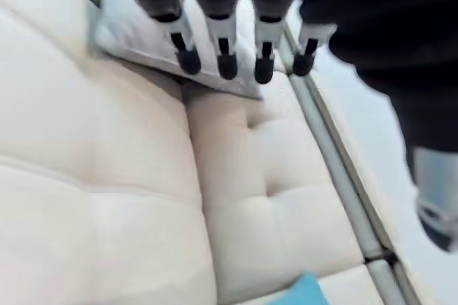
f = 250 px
The tan cushion at (278,222) is approximately 335mm in width.
The distance between the lens and the tan cushion at (278,222) is 554mm.
